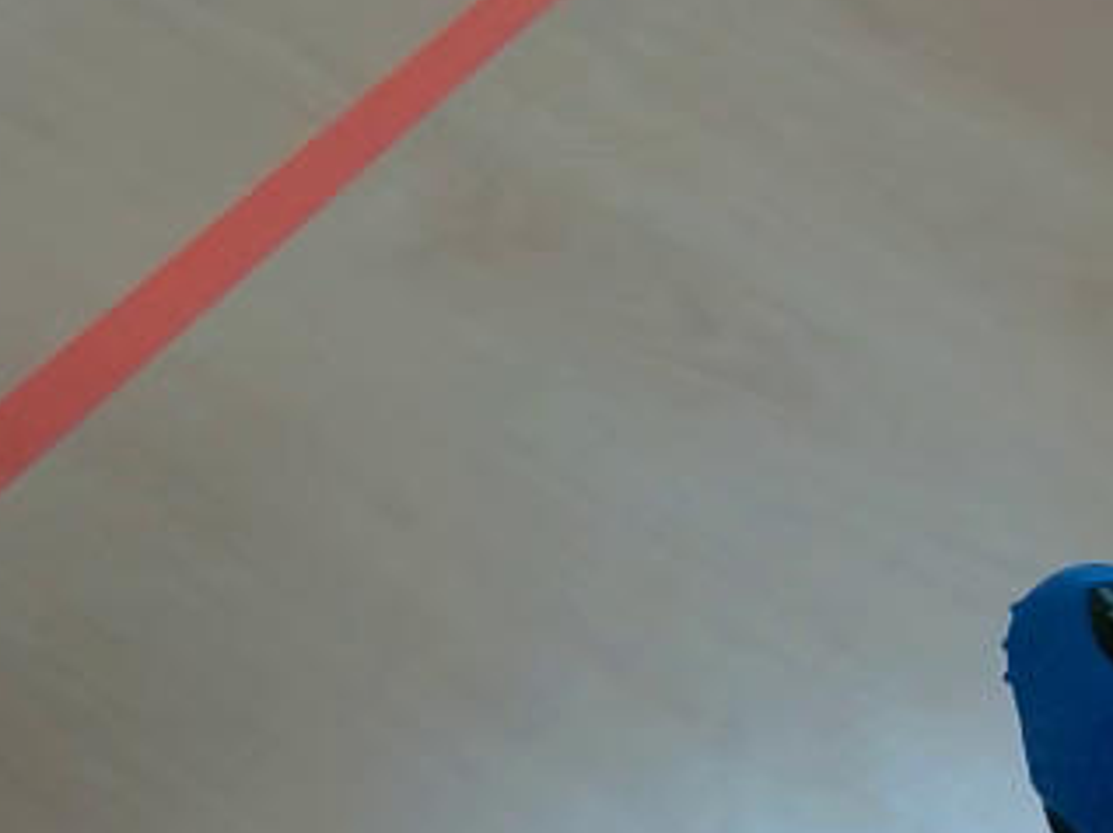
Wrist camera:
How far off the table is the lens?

It's 11.9 in up.

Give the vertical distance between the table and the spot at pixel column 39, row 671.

Its height is 0.0 in.

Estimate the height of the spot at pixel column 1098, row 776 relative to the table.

Its height is 8.6 in.

